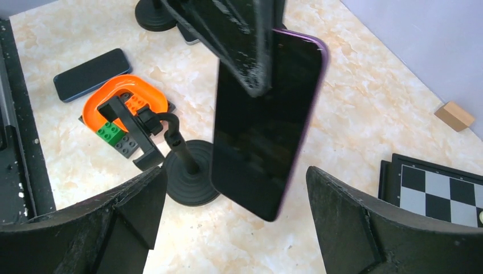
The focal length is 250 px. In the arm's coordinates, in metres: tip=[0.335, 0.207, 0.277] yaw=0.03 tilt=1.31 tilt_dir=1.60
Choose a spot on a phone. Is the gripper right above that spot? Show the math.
Phone: pixel (262, 122)
Spot straight below the gripper: (234, 195)
Offset right in the image ≈ 0.018 m
Offset up in the image ≈ 0.036 m
Image right, in the arm's axes = (cos(yaw), sin(yaw)) = (cos(0.03), sin(0.03)) = (1.000, 0.030)
Image up, in the arm's axes = (-sin(yaw), cos(yaw)) = (-0.030, 1.000)
Move = offset right * image right + offset up * image up = 0.018 * (1.000, 0.030) + 0.036 * (-0.030, 1.000) = (0.017, 0.037) m
Goal = tip + move = (0.335, 0.207) + (0.017, 0.037) = (0.352, 0.244) m
Distance to move = sqrt(0.017^2 + 0.037^2) = 0.041 m
Lined up (within 0.02 m)? 0.041 >= 0.02, so no
